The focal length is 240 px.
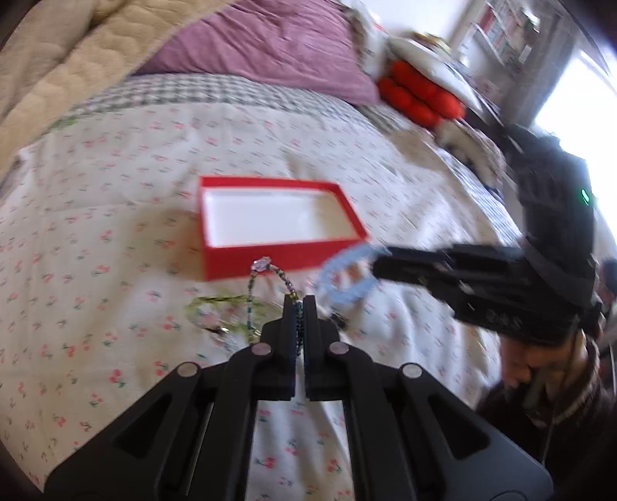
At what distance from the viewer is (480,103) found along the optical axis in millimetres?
704

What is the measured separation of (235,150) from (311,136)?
162 millimetres

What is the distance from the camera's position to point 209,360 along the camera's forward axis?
0.18m

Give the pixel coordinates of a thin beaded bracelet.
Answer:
[269,271]

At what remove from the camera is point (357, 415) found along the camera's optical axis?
0.05m

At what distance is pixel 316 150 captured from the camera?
0.43 m

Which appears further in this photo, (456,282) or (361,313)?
(361,313)

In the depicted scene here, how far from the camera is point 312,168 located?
379 mm

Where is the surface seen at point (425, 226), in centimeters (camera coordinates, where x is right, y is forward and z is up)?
(24.0, 40.3, 3.2)

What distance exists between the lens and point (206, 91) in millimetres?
363

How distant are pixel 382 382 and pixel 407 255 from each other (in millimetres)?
99

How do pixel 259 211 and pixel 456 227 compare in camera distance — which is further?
pixel 456 227

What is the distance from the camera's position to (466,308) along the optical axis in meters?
0.09

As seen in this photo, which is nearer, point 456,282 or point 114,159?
point 456,282

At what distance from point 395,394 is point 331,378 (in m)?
0.02

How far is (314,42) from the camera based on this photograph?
1.782 ft

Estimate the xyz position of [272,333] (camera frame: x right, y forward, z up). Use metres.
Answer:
(-0.011, 0.091, -0.037)

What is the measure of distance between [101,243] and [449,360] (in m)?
0.46
